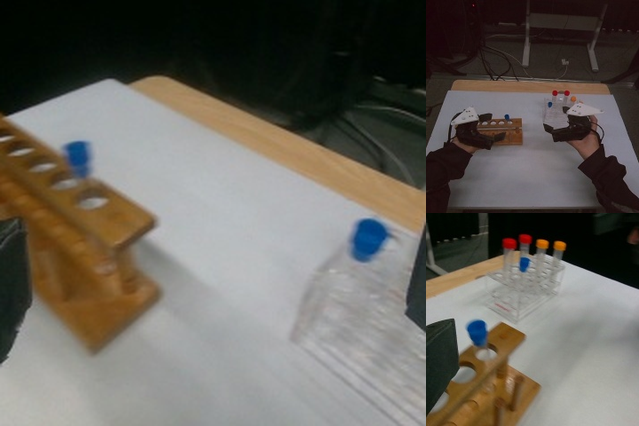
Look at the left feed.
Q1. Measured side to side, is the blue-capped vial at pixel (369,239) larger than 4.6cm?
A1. No.

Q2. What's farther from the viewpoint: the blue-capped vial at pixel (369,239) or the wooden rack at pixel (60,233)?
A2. The wooden rack.

